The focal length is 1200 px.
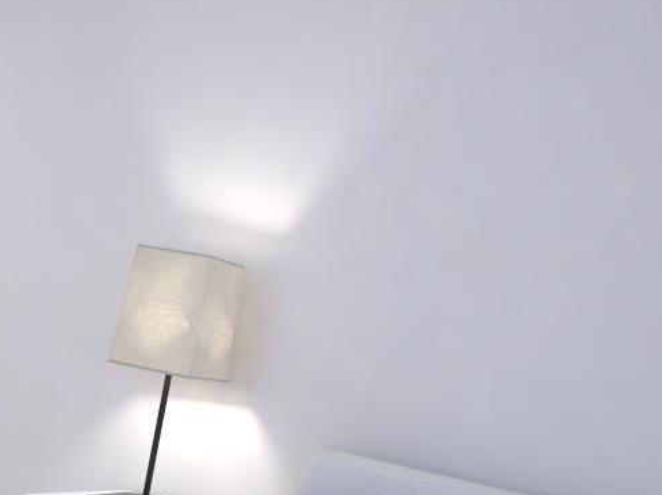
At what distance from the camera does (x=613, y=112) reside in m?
2.55

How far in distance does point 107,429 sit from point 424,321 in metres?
0.87

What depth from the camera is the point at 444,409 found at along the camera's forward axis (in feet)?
8.51

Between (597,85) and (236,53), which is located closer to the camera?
(597,85)

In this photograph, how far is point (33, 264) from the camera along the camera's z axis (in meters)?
3.12

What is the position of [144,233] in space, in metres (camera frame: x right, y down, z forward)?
(-0.47, -0.04, 2.99)

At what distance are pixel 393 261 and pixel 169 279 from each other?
500mm

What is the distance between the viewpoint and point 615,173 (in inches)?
99.4

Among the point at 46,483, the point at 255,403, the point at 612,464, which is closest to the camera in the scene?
the point at 612,464

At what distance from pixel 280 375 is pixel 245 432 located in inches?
6.3

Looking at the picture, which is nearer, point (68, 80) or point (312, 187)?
point (312, 187)

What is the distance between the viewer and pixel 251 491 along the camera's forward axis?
2.75 meters

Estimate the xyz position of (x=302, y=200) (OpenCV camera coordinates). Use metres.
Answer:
(-0.07, -0.11, 2.82)

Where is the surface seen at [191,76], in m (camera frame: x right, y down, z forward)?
(-0.35, -0.43, 3.00)

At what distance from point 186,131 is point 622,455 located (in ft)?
4.26

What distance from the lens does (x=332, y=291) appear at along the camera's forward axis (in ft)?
9.02

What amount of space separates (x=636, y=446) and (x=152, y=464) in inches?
41.1

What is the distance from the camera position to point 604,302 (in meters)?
2.49

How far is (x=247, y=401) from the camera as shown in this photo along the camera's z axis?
2794 mm

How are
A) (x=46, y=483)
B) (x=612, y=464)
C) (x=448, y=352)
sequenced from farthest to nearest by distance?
(x=46, y=483), (x=448, y=352), (x=612, y=464)

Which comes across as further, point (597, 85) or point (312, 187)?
point (312, 187)

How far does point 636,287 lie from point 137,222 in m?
1.23

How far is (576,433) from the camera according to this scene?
2473 millimetres
